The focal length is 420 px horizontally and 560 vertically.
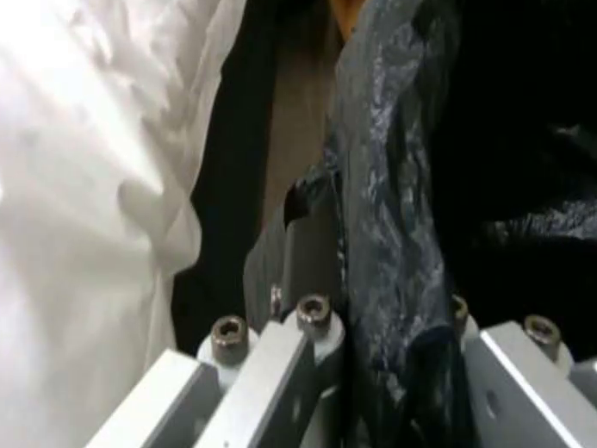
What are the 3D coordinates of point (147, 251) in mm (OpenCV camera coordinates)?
(-100, 13, 285)

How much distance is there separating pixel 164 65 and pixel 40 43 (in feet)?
0.415

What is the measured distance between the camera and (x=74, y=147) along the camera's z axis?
248 millimetres

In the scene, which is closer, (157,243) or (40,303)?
(40,303)

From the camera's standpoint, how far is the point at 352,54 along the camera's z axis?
0.133 m

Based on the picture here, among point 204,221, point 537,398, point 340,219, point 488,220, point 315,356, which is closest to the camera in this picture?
point 537,398

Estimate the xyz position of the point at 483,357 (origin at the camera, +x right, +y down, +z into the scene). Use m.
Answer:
(0.038, 0.020, 0.085)

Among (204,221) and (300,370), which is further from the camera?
(204,221)

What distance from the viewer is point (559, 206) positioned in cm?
18.8

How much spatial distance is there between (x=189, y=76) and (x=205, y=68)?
5.9cm

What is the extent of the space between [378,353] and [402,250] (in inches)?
0.72

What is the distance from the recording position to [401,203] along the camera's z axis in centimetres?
10.1

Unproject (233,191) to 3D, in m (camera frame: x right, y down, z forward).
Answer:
(-0.084, -0.032, 0.552)

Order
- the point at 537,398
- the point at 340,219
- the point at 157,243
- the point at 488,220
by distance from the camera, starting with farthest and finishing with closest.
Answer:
the point at 157,243 > the point at 488,220 > the point at 340,219 > the point at 537,398

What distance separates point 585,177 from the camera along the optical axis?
0.184m

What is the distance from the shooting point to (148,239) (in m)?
0.289

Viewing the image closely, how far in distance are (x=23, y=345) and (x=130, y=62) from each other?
7.71 inches

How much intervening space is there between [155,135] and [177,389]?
269 mm

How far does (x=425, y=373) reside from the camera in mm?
89

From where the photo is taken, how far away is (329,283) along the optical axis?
108 millimetres

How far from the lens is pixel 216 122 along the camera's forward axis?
21.33 inches

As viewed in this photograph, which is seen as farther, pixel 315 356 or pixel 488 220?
pixel 488 220
